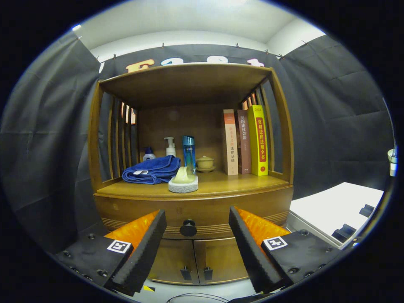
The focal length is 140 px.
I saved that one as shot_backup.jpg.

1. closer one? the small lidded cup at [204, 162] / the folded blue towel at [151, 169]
The folded blue towel
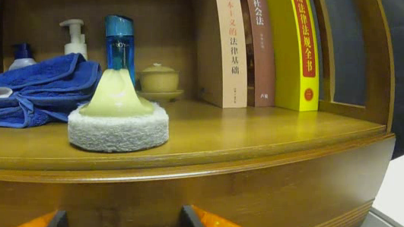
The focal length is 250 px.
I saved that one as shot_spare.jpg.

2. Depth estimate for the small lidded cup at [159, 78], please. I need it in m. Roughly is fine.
Roughly 0.42 meters
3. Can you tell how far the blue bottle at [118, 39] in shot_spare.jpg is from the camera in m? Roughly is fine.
Roughly 0.41 meters
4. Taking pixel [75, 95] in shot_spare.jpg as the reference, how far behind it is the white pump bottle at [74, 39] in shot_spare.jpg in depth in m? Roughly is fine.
Roughly 0.17 meters
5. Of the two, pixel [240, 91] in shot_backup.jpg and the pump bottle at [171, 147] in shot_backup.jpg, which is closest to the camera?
Pixel [240, 91] in shot_backup.jpg
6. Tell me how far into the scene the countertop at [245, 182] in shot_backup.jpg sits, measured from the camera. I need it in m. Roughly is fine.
Roughly 0.38 meters
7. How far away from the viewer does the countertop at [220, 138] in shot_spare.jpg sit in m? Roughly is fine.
Roughly 0.20 meters
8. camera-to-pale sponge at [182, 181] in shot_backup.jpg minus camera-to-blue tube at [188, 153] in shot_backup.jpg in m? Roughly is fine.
Roughly -0.29 meters
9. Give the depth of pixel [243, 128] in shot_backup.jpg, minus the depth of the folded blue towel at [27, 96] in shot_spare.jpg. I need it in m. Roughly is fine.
0.30 meters
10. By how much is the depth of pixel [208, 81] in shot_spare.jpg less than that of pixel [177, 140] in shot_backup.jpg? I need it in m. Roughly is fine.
0.22 meters
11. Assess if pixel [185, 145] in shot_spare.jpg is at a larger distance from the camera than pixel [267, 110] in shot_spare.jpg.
No
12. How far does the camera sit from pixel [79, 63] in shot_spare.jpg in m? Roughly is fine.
Roughly 0.32 meters
